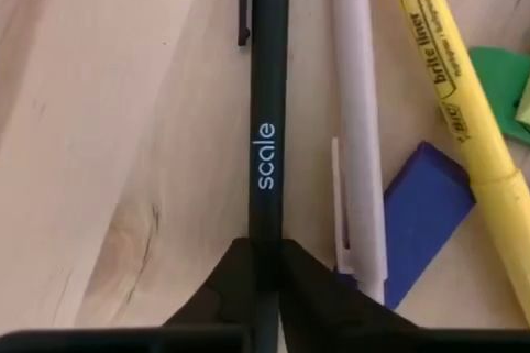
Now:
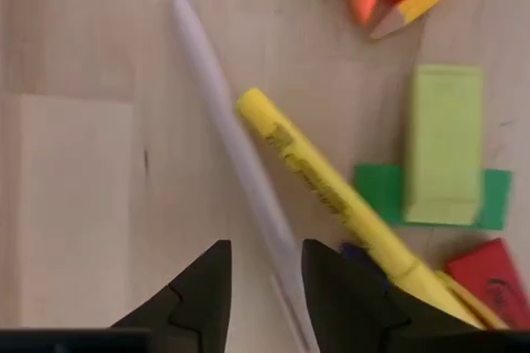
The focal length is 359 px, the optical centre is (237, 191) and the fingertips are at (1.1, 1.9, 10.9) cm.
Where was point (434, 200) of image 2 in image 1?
out of view
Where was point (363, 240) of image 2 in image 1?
[463, 125]
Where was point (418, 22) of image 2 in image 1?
out of view
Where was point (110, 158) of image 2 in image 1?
out of view
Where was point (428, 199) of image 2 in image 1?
out of view
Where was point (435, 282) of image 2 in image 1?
out of view
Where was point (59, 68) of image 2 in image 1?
out of view
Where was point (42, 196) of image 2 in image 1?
out of view
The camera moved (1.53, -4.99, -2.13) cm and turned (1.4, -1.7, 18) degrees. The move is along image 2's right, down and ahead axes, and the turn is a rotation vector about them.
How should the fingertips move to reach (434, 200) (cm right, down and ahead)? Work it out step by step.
Same point in image 1: out of view, so can't triangulate
Depth ~ 11.1 cm
Right of the camera = (x - centre x) * depth / focal length = (434 - 237) * 11.1 / 359 = 6.1 cm
Down from the camera = (y - centre y) * depth / focal length = (200 - 191) * 11.1 / 359 = 0.3 cm
Offset = (right, down, depth) - fingertips = (6.1, 0.3, 11.1) - (1.1, 1.9, 10.9) = (5.0, -1.6, 0.2) cm
Between the fingers? no
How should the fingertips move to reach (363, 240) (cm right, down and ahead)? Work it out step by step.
Same point in image 1: (463, 125)
Lens distortion: small
Without the rotation = (463, 125) rotated by (-1.4, 1.7, -18) degrees = (446, 64)
Parallax in y = 64 - 240 = -176 px
Pixels from centre = 64 - 191 = -127 px
Depth = (focal length * move down - pixels from centre * move ahead) / parallax = (359 * (-4.99) - (-127) * (-2.13)) / (-176) = (-1791.41 - 270.51) / (-176) = -2061.92 / (-176) = 11.7 cm
Right of the camera = (x - centre x) * depth / focal length = (363 - 237) * 11.7 / 359 = 4.1 cm
Down from the camera = (y - centre y) * depth / focal length = (240 - 191) * 11.7 / 359 = 1.6 cm
Offset = (right, down, depth) - fingertips = (4.1, 1.6, 11.7) - (1.1, 1.9, 10.9) = (3.0, -0.3, 0.8) cm
Between the fingers? maybe
